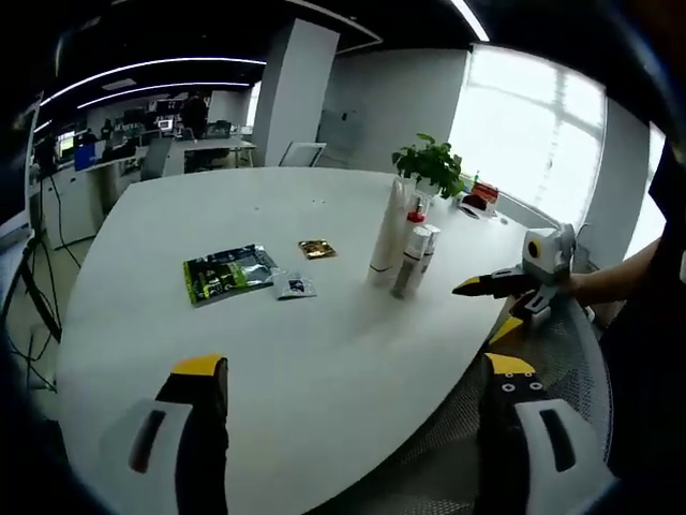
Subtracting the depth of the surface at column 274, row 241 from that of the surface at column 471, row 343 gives -15.0 centimeters.
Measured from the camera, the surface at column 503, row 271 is 29.9 centimeters away.
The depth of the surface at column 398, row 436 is 17.5 centimeters.
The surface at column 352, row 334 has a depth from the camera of 29.1 centimeters.
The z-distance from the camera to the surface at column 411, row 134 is 250.7 centimeters.
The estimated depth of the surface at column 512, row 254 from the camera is 73.8 centimeters.
